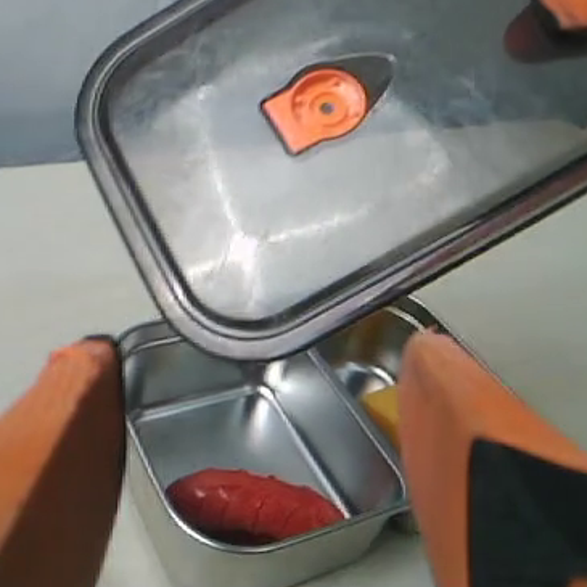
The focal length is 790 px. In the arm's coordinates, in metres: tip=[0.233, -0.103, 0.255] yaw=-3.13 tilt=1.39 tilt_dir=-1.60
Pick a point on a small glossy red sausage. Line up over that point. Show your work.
Small glossy red sausage: at (237, 507)
Where the gripper would land: below the picture
Offset right in the picture ≈ 0.050 m
Offset up in the picture ≈ 0.162 m
Picture right, in the arm's axes = (cos(yaw), sin(yaw)) = (cos(-3.13), sin(-3.13)) = (-1.000, -0.012)
Picture up, in the arm's axes = (-sin(yaw), cos(yaw)) = (0.012, -1.000)
Move = offset right × picture right + offset up × picture up = 0.050 × (-1.000, -0.012) + 0.162 × (0.012, -1.000) = (-0.048, -0.163) m
Target = tip + move = (0.233, -0.103) + (-0.048, -0.163) = (0.185, -0.266) m
Length of the move = √((-0.048)² + (-0.163)²) = 0.170 m
Lined up already (within 0.02 m)? 0.170 ≥ 0.02, so no
